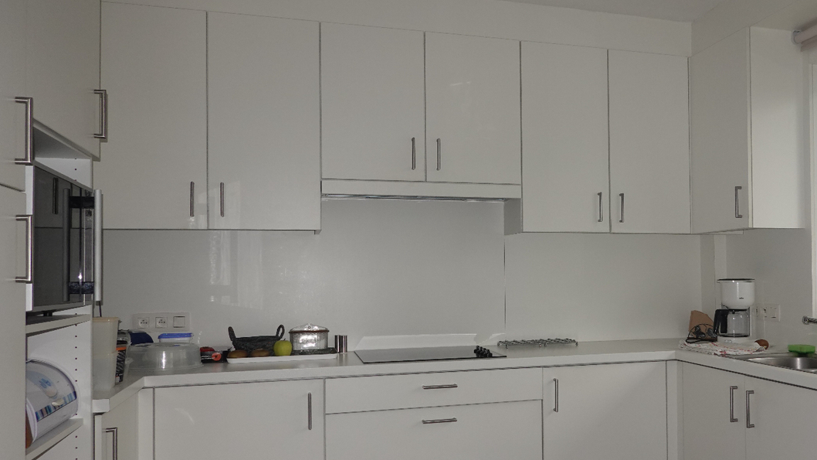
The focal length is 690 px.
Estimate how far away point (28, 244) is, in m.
1.41
